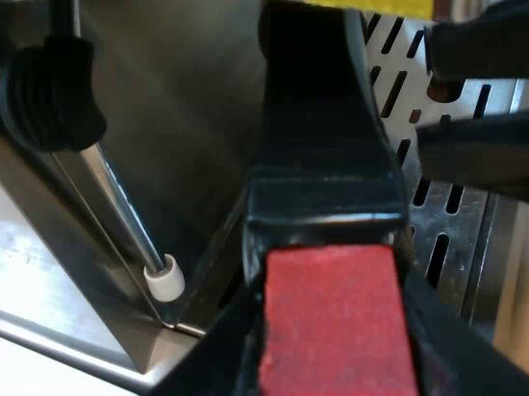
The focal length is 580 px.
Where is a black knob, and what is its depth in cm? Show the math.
Location: (46, 88)
Opposite edges: (39, 45), (58, 151)
Size in pixels = √((58 - 39)² + (151 - 45)²) = 108 px
Real size ≈ 2.7 cm
Distance = focal length × real size / size in pixels = 580 × 2.7 / 108 = 14.5 cm
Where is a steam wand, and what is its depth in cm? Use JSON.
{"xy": [164, 279], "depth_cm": 21.2}
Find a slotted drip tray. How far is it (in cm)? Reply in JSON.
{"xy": [445, 233], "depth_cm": 25.9}
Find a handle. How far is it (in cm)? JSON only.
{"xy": [320, 127], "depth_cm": 10.1}
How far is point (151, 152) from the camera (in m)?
0.198
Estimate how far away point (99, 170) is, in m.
0.169
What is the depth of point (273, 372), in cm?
7.8
